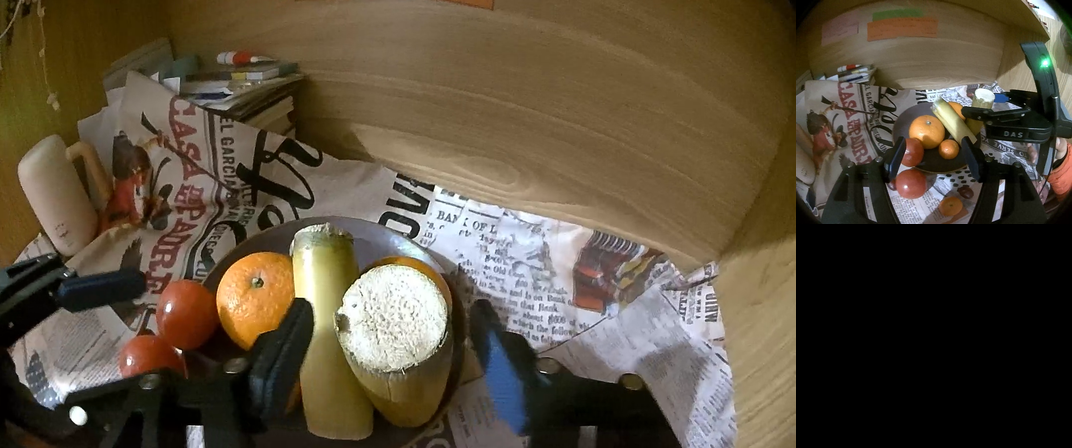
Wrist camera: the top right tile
Operator: In this image, which is closer: the dark plate at pixel [934, 160] or the loose tomato at pixel [910, 183]?
Robot: the loose tomato
Operator: Work out which of the small dark fruit at pixel [966, 192] and the point at [903, 78] is closer to the camera.
Robot: The small dark fruit at pixel [966, 192] is the nearer one.
Operator: How far off is the small mandarin at pixel [948, 149] from whoever took this picture?
Robot: About 17.2 centimeters from the camera.
Operator: what is distance between the small mandarin at pixel [948, 149] and the point at [905, 61]
Robot: Looks like 26.9 centimeters.
Operator: how far away is the point at [864, 56] from the camera in this shot
Robot: Somewhere near 22.9 centimeters.
